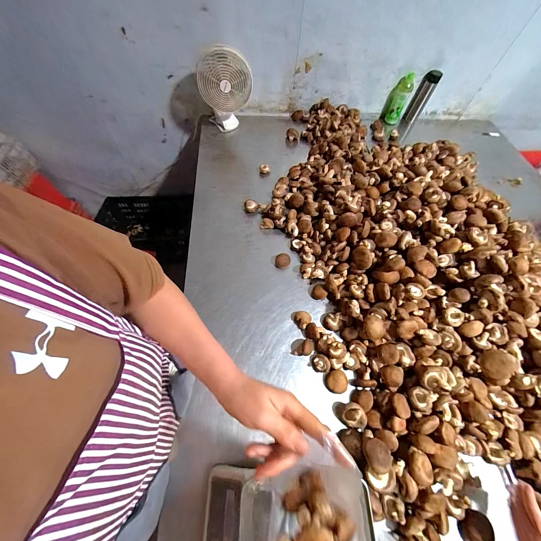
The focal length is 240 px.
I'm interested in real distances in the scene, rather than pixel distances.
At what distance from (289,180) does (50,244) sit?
84.7cm

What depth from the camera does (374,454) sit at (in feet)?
1.57

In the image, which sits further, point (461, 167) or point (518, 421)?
point (461, 167)

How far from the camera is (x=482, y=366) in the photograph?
1.797 ft

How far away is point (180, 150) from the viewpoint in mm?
1301

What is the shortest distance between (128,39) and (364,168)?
40.34 inches

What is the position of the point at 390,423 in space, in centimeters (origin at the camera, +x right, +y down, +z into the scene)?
(27.2, 34.5, 54.0)

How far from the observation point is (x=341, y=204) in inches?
31.39

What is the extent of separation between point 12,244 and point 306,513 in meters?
0.48

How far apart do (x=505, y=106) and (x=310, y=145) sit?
1.06 metres

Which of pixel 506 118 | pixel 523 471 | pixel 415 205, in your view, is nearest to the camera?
pixel 523 471

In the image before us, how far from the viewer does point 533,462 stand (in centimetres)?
53.0

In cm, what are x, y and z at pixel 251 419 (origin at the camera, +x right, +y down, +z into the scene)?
(-2.1, 17.1, 27.4)

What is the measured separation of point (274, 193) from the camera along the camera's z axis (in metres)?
0.91

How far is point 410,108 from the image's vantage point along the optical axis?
115.7 centimetres

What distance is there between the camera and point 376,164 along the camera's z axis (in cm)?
89.6

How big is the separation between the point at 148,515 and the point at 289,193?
892mm

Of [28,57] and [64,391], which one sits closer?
[64,391]

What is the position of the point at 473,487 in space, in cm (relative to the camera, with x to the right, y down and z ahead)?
(44.9, 47.8, 52.8)

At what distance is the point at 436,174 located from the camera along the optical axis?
0.81 meters

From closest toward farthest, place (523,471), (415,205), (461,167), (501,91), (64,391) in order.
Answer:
(64,391), (523,471), (415,205), (461,167), (501,91)

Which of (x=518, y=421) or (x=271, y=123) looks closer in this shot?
(x=518, y=421)

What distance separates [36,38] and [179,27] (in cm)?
53.4
